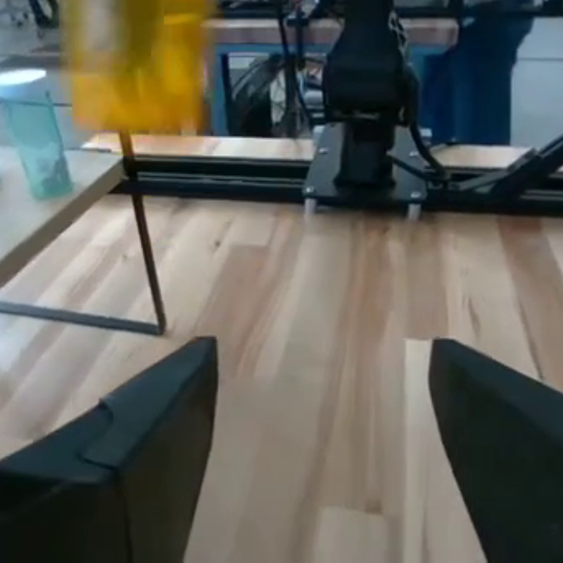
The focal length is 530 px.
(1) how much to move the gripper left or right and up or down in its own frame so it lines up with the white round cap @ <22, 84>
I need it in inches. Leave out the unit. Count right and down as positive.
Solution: [-5.6, -2.1]
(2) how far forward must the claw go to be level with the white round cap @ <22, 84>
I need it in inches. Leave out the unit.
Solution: 7.2
